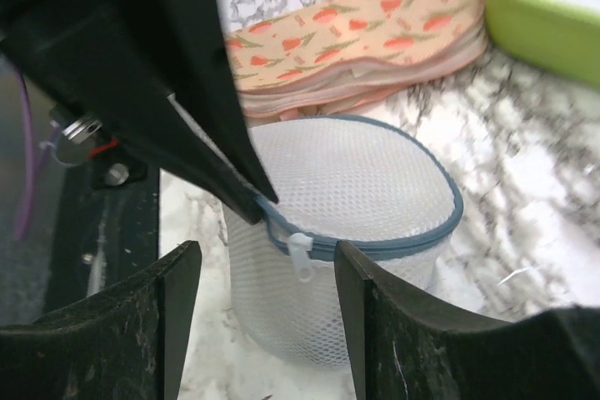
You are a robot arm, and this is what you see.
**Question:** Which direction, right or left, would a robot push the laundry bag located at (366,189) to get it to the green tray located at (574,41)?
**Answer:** right

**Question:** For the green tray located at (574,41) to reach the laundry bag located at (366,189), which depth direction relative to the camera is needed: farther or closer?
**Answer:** closer

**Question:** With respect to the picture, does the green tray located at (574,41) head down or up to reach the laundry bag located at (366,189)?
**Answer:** down

